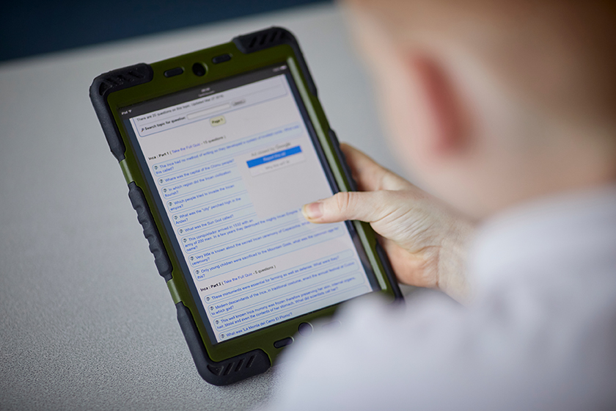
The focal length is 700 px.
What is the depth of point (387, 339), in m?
0.315
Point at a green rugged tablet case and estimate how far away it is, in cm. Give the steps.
Position in the image: (151, 221)
Endpoints: (195, 53), (257, 373)
Span in pixels = sqrt((257 - 195)**2 + (373 - 53)**2) = 326 px
Physical span ~ 20.7 cm
Distance = focal length * physical span / span in pixels = 700 * 20.7 / 326 = 44.4 cm
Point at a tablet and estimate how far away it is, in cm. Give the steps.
Position in the image: (237, 197)
Endpoints: (190, 53), (287, 344)
Span in pixels = sqrt((287 - 190)**2 + (344 - 53)**2) = 307 px
Physical span ~ 19.8 cm
Distance = focal length * physical span / span in pixels = 700 * 19.8 / 307 = 45.1 cm
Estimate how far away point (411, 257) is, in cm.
48.2
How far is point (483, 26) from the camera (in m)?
0.297
